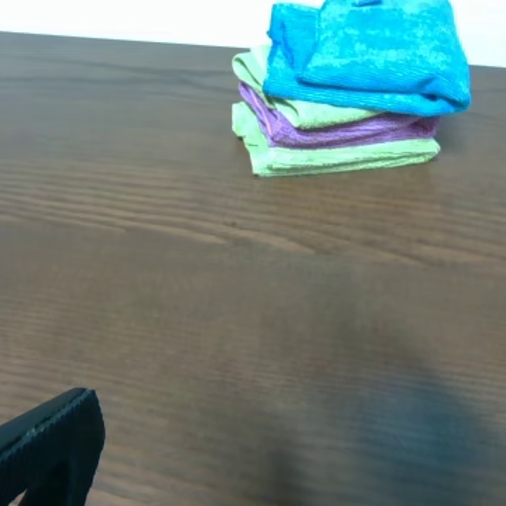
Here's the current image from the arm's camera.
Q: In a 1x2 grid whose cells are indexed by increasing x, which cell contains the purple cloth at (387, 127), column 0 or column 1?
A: column 1
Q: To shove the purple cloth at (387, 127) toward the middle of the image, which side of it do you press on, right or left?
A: right
